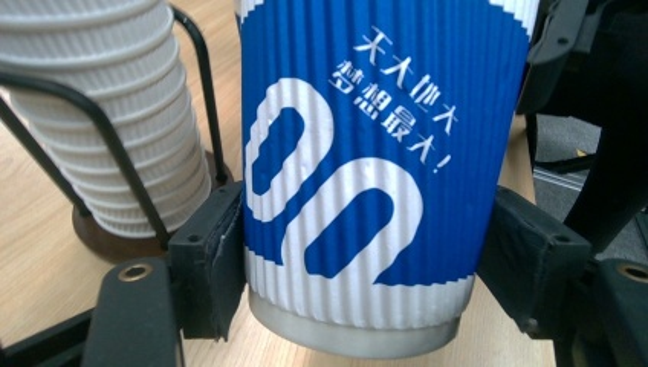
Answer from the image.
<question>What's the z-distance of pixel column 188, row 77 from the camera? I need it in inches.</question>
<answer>about 14.2 in</answer>
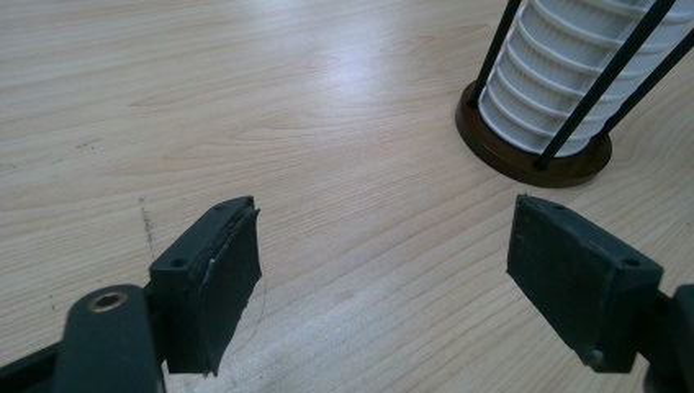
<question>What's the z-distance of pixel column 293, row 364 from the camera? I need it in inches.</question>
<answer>about 5.9 in</answer>
